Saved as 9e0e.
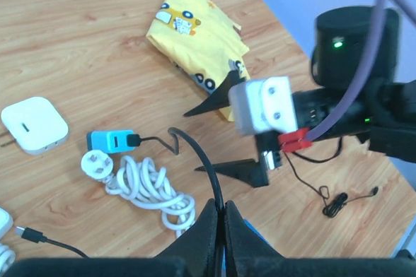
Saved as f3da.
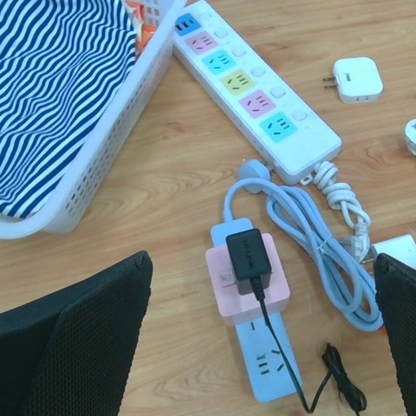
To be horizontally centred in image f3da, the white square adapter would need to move left.
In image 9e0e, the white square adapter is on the left.
